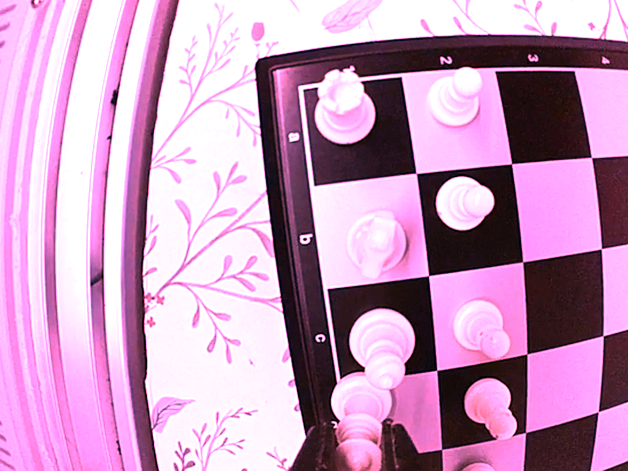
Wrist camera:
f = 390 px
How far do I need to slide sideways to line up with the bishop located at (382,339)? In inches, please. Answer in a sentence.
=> The left-right offset of the bishop located at (382,339) with respect to the end effector is 0.3 inches to the right.
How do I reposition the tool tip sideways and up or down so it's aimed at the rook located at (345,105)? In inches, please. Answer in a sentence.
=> The sideways and vertical offset from the gripper's axis to the rook located at (345,105) is 0.1 inches to the left and 3.0 inches up.
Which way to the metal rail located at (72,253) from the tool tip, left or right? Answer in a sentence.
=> The metal rail located at (72,253) is positioned to the gripper's left.
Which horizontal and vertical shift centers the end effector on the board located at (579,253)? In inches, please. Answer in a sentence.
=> For the TCP to aim directly at the board located at (579,253), the required in-plane correction is 3.0 inches to the right and 1.3 inches up.
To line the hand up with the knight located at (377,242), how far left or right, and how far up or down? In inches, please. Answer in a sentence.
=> Centering the claw on the knight located at (377,242) means moving it 0.2 inches to the right and 1.6 inches up.
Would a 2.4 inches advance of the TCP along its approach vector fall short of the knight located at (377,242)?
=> No
